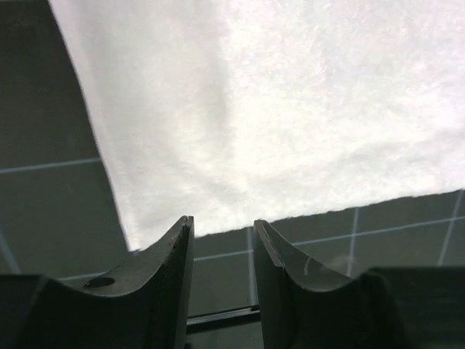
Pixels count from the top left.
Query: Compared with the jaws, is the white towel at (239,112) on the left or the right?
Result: right
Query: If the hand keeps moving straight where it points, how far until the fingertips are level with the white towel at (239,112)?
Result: 99 millimeters
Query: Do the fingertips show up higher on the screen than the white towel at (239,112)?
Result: no
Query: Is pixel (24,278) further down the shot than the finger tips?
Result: yes
